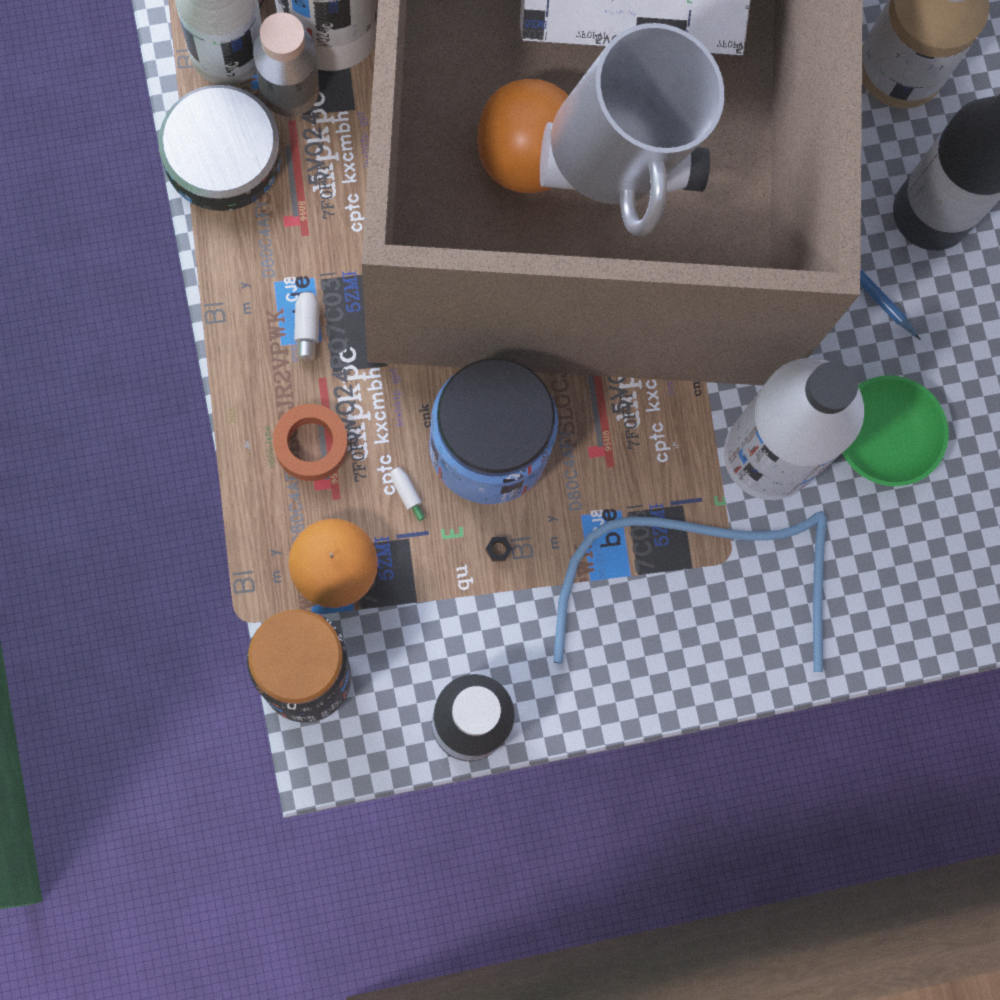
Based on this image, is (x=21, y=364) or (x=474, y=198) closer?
(x=474, y=198)

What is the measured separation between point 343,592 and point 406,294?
212mm

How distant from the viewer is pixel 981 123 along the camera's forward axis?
1.182 meters

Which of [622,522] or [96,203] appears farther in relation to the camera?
[96,203]

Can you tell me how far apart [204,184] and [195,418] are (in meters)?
0.781

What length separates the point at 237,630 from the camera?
200.3 centimetres

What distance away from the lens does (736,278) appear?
3.612 ft

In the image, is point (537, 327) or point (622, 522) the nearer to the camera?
point (537, 327)

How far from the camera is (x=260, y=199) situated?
1324 millimetres

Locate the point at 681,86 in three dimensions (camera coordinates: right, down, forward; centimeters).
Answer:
(11.7, -26.7, 118.3)

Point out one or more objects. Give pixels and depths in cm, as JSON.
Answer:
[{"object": "plug", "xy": [306, 326], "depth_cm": 129.0}]

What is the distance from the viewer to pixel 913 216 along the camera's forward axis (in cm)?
131.3

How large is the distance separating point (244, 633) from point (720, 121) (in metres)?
0.894

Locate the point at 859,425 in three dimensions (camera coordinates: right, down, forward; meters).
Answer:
(0.230, -0.048, 1.172)

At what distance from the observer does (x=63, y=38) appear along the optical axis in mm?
2123

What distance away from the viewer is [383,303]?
45.87 inches

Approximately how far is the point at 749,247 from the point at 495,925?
35.89 inches

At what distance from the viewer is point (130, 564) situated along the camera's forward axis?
2.010 meters
